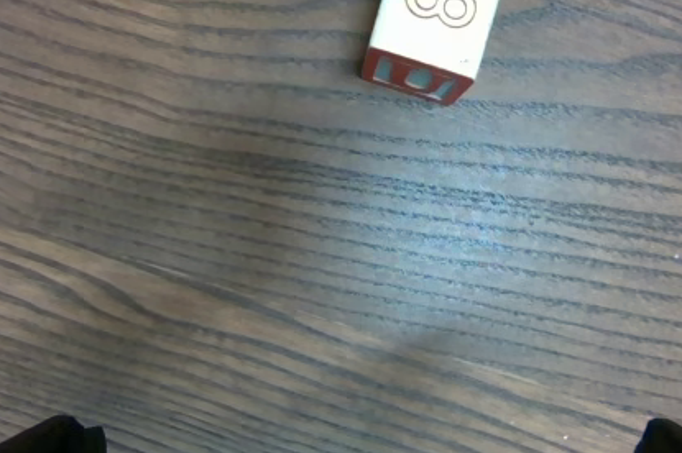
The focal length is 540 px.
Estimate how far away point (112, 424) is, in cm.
16.9
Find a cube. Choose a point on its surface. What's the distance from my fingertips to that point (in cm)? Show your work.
Where the fingertips would meet: at (343, 450), depth ≈ 9.5 cm
Cube: at (439, 4), depth ≈ 14.2 cm
Ahead = object depth - fingertip depth = 14.2 - 9.5 = 4.7 cm
Right of the fingertips ≈ 2.5 cm
Down from the fingertips ≈ -10.2 cm
Distance = √(ahead² + right² + down²) = √(4.7² + 2.5² + (-10.2)²) = 11.5 cm
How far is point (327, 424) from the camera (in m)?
0.17
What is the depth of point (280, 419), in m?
0.17
